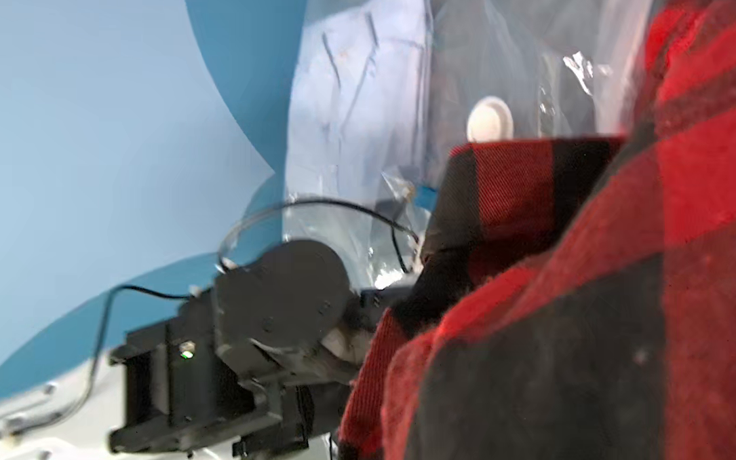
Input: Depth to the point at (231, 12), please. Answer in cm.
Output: 75.0 centimetres.
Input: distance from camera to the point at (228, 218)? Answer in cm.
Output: 84.7 centimetres.
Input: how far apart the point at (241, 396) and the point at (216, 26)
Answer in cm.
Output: 60.3 centimetres.
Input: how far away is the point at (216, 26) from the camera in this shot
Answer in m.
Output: 0.746 metres.
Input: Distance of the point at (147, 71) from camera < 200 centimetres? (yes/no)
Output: Yes.
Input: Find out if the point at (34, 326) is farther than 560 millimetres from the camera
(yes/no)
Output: Yes.
